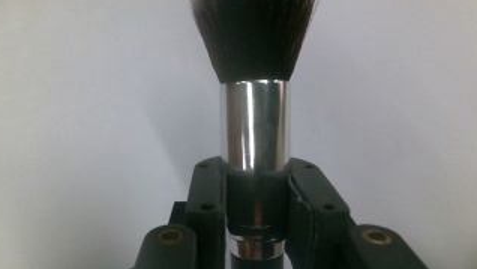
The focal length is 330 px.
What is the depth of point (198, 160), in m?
0.171
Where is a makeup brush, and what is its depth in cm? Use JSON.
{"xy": [252, 18], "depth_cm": 7.8}
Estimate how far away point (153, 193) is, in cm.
16.5
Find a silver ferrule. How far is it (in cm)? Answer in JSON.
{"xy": [254, 101], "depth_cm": 8.6}
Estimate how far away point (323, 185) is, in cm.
8.7
